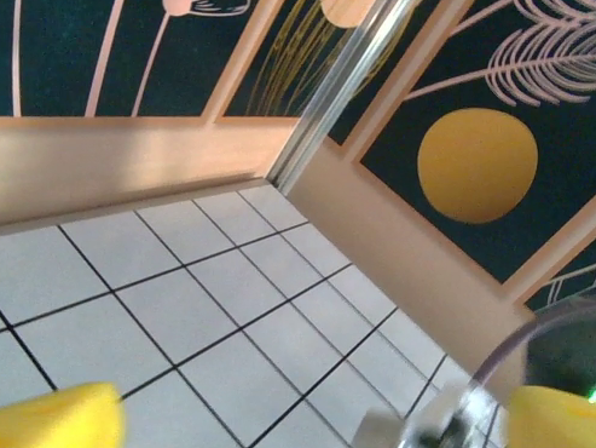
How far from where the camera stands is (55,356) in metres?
0.392

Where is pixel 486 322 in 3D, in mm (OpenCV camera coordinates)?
(307, 161, 769)

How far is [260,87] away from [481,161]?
0.352 metres

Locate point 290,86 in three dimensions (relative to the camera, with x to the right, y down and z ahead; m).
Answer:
(-0.011, -0.208, 0.731)

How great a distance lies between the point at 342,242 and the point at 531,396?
79.1 cm

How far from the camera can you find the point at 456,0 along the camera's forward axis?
2.307ft

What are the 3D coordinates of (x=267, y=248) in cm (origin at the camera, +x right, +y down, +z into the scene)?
(-4.2, 3.5, 67.7)

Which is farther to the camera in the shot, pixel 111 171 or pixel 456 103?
pixel 456 103

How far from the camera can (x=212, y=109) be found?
623mm

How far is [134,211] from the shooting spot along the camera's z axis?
0.585m

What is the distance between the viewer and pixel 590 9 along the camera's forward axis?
2.042 feet

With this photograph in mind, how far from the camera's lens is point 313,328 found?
59.7 cm

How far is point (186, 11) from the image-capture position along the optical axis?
0.475 meters

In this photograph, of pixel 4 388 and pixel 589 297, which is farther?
pixel 589 297

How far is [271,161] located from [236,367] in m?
0.460

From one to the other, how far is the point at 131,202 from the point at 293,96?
1.002 feet

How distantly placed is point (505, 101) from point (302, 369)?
1.587 feet

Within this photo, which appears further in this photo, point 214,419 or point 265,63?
point 265,63

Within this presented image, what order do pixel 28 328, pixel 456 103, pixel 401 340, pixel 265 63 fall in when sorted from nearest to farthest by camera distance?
pixel 28 328, pixel 265 63, pixel 401 340, pixel 456 103

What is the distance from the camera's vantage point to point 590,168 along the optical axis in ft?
2.156

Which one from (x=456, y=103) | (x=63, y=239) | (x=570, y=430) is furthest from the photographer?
(x=456, y=103)

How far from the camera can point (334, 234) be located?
34.64 inches

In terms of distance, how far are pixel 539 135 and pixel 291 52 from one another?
14.69 inches
